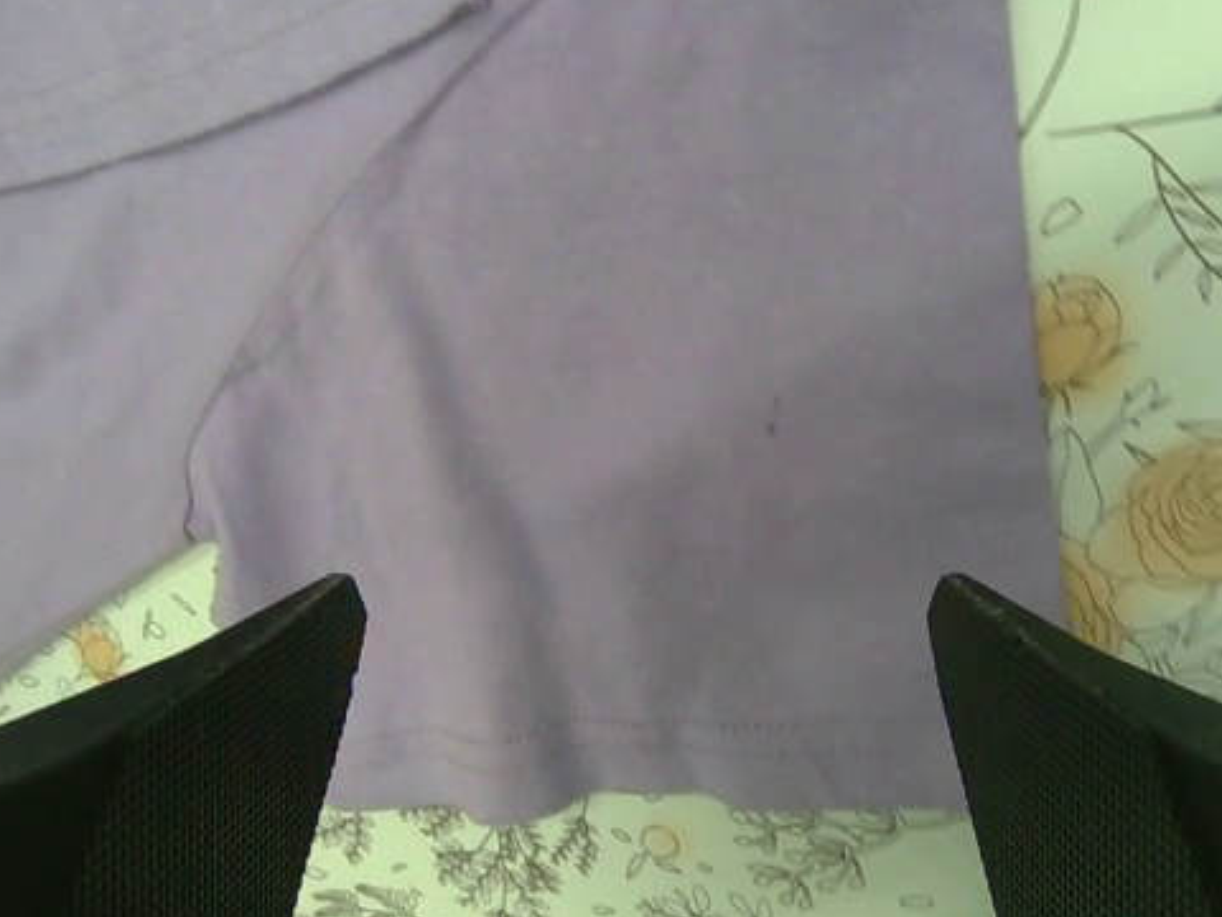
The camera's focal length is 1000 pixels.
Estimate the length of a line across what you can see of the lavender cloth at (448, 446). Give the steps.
True size ≈ 17.7 cm
Endpoints: (448, 26), (448, 801)
Size in the image = 801 − 26 = 775 px
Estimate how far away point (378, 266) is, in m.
0.211
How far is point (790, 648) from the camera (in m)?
0.206
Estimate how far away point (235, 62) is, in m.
0.208
